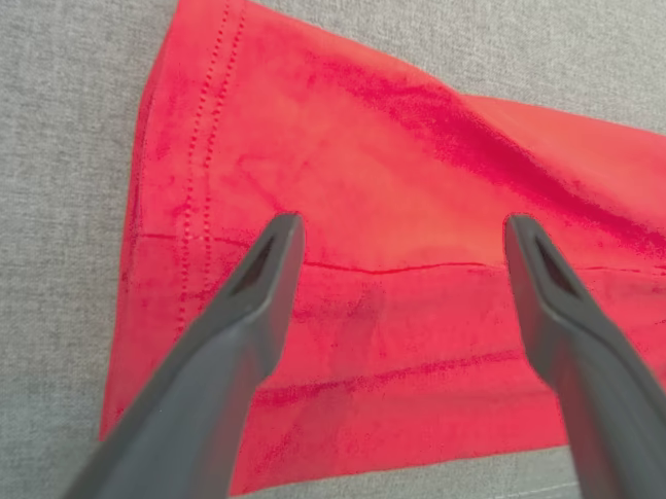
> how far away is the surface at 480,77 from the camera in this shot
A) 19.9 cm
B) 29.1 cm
A)
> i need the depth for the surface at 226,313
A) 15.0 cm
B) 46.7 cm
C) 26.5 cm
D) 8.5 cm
D)
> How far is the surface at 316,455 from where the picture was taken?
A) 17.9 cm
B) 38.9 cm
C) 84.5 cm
A)
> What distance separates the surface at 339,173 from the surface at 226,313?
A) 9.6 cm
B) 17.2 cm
A)
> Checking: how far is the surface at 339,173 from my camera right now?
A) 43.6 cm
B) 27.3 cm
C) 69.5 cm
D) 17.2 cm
D)
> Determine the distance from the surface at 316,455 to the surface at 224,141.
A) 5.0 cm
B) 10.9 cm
B)
